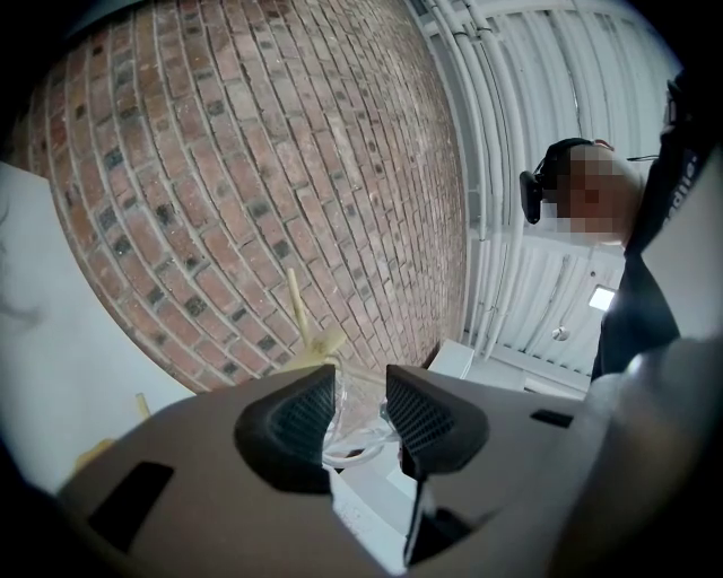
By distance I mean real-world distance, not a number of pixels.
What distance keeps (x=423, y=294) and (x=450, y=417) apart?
3.216ft

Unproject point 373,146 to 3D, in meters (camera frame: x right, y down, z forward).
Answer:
(0.042, -0.476, 0.476)

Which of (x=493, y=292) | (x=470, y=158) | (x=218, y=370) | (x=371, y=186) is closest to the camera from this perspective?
(x=218, y=370)

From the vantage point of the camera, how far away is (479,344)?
2044mm

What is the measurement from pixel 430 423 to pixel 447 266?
1.294 meters

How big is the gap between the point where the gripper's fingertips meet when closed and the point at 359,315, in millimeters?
525

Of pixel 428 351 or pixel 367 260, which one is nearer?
pixel 367 260

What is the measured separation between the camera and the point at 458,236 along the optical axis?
1.210 m

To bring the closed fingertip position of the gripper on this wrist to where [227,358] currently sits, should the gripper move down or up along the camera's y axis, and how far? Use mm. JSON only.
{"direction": "down", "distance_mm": 122}

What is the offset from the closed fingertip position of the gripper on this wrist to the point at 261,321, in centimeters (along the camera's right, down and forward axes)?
(-25.6, 3.1, 27.8)

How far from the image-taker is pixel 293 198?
0.367 m

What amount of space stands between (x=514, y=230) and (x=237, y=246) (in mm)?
1671

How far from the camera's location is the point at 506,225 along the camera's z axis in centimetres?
114.3

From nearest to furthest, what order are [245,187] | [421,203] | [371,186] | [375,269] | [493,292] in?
[245,187], [371,186], [375,269], [421,203], [493,292]

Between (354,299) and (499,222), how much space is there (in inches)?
53.25

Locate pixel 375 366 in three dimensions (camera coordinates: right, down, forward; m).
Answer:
(0.075, 0.399, 0.812)

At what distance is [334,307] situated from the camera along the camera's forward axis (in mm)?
540

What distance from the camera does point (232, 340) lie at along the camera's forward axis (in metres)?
0.343

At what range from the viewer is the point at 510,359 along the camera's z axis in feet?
6.856

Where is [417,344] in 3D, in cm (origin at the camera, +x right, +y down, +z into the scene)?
(39.8, 40.6, 113.2)

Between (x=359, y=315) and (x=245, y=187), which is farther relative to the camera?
(x=359, y=315)

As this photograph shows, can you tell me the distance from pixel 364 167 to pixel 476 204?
1321mm

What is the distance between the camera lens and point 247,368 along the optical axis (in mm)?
381

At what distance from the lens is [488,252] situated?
1332 millimetres

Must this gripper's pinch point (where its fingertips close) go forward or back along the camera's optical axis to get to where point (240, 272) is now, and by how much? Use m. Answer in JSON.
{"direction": "forward", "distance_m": 0.220}

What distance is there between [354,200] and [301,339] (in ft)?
1.477

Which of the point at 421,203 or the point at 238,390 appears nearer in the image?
the point at 238,390
